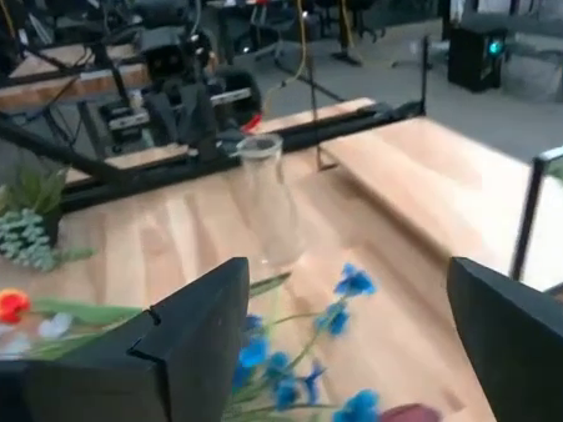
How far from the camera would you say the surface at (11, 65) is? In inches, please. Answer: About 71.1 inches from the camera.
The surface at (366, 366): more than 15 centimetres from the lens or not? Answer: yes
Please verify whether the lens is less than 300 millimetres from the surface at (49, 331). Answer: no
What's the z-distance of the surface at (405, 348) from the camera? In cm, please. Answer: It's about 35.2 centimetres away.
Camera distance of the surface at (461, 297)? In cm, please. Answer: It's 9.4 centimetres away.
